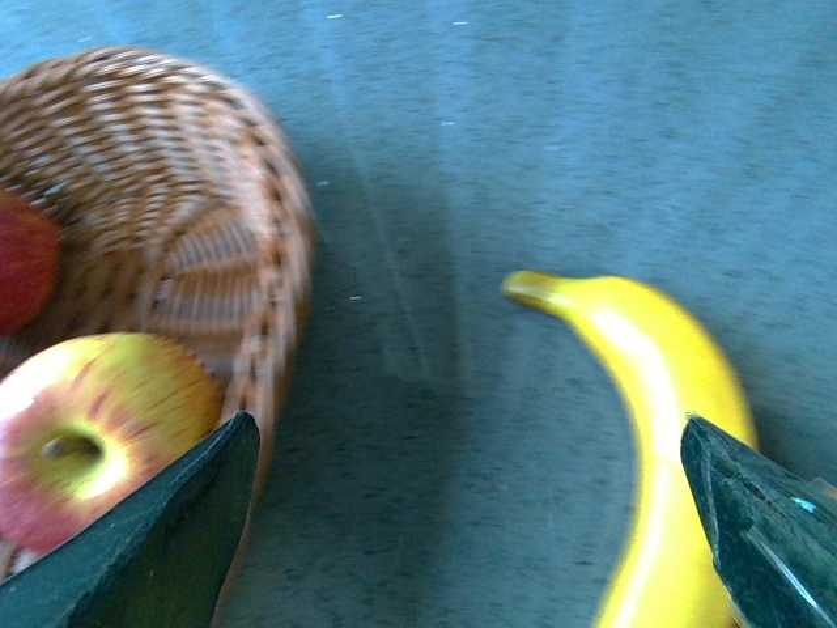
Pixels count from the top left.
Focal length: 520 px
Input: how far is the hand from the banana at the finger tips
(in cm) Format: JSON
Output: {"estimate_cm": 12}
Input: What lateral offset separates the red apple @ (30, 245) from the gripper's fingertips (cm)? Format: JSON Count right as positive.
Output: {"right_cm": -18}
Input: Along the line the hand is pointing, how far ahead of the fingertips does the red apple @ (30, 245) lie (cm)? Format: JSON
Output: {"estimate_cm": 14}
